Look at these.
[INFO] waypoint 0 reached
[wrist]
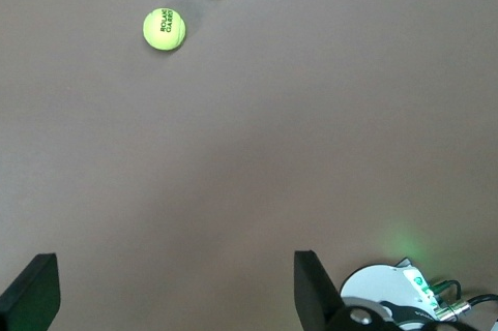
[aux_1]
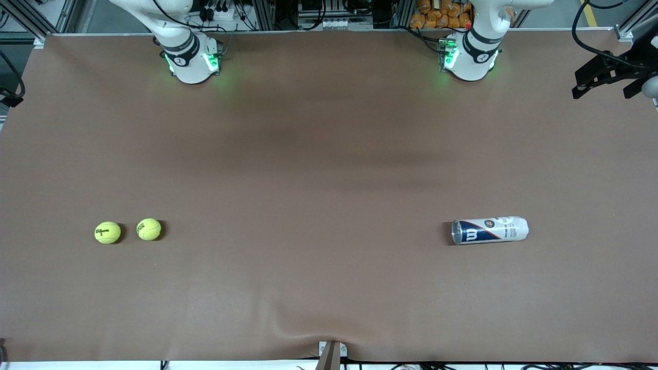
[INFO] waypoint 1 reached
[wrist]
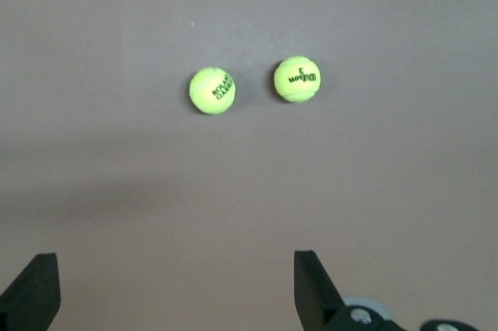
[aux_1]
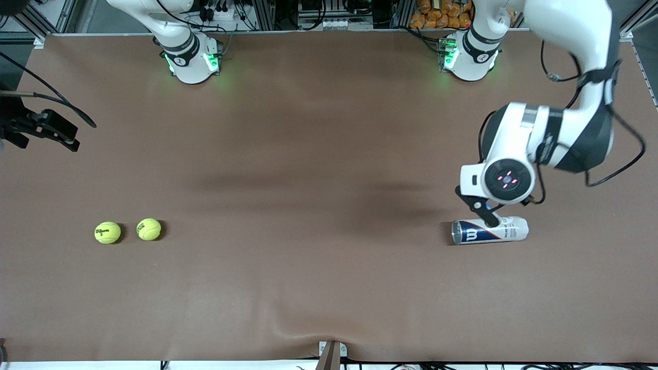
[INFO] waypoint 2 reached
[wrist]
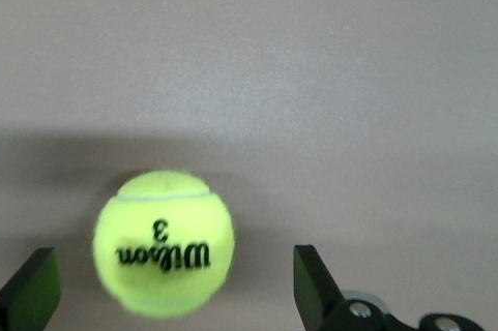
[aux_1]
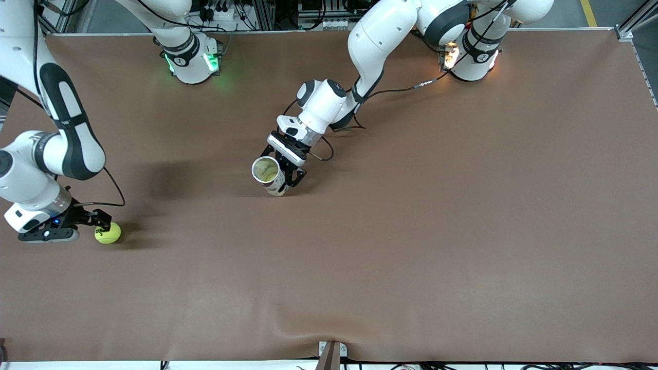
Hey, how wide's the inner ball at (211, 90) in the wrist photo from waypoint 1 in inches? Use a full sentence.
Edge to edge, the inner ball at (211, 90) in the wrist photo from waypoint 1 spans 2.6 inches.

